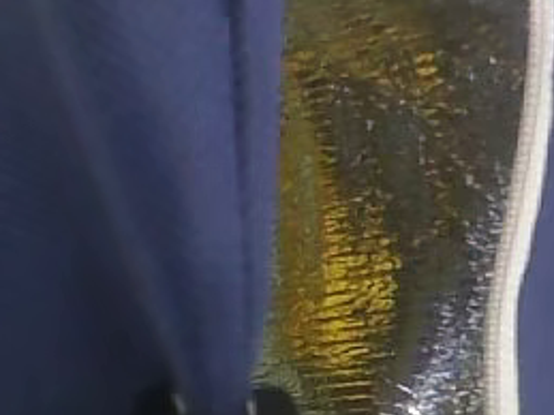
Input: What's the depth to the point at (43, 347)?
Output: 10.8 centimetres
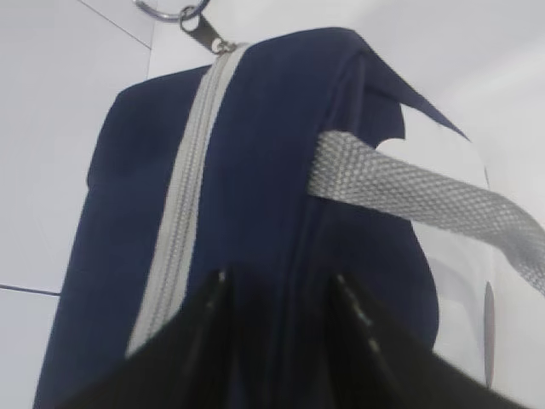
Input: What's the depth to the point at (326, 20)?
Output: 41.1 centimetres
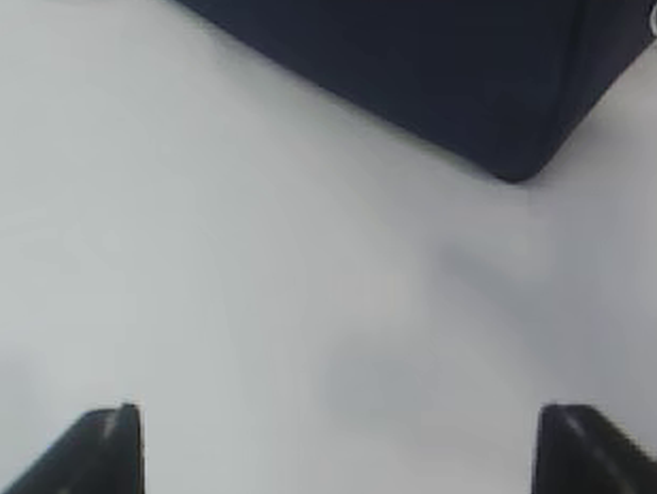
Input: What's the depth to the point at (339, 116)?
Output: 37.6 centimetres
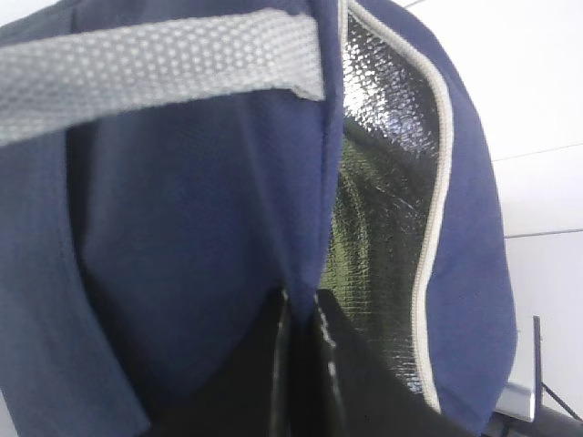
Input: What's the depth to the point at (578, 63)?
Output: 67.7 centimetres
